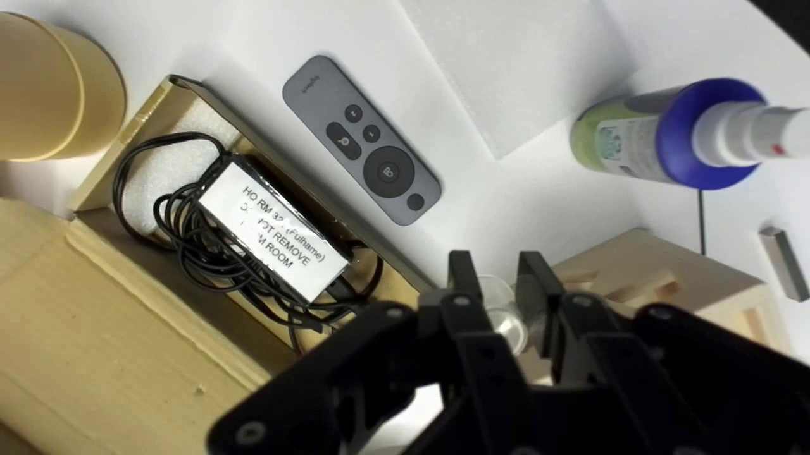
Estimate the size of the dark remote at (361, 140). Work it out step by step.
Physical size ~ 13.8 cm
Endpoints: (298, 70), (425, 210)
Size in the image = sqrt((425 - 298)**2 + (210 - 70)**2) = 189 px
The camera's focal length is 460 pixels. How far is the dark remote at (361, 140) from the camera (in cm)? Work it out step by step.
Distance from the camera = focal length * physical size / size in the image = 460 * 13.8 / 189 = 33.6 cm
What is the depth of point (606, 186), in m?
0.352
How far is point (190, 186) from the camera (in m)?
0.339
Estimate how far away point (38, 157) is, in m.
0.308
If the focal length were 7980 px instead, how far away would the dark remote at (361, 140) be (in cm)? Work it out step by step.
Distance from the camera = focal length * physical size / size in the image = 7980 * 13.8 / 189 = 582.7 cm
